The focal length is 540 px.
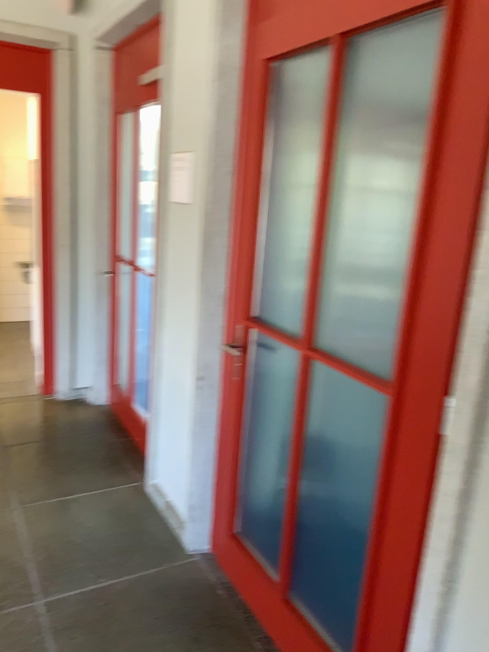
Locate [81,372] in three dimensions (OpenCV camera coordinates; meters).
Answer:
(-1.22, 0.40, 4.07)

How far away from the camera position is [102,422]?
142 inches

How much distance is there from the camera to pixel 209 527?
2.33 metres

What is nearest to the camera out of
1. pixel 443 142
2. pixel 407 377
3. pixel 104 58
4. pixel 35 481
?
pixel 443 142

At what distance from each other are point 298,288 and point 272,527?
1122mm

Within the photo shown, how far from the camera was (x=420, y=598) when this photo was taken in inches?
46.2

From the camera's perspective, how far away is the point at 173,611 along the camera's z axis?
2.02 metres

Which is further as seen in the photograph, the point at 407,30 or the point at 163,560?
the point at 163,560

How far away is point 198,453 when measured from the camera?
2320mm

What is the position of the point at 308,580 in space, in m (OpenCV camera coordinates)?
(0.21, 0.87, 1.79)

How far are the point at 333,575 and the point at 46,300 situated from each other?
9.63ft

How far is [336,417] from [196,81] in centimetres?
148

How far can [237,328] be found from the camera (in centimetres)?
207

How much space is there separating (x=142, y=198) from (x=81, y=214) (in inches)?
23.4

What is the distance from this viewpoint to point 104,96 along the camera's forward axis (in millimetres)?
3529

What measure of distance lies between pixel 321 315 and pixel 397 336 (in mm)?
306

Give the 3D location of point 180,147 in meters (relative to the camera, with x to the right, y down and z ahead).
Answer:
(-0.28, -0.75, 2.38)

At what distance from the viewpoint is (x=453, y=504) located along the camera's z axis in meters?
1.08

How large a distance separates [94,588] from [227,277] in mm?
1315

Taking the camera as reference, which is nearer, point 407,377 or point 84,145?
point 407,377

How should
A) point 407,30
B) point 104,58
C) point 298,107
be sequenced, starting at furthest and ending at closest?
point 104,58 → point 298,107 → point 407,30

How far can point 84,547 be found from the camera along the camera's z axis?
2.34 m

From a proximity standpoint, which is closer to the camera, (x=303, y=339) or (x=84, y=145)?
(x=303, y=339)
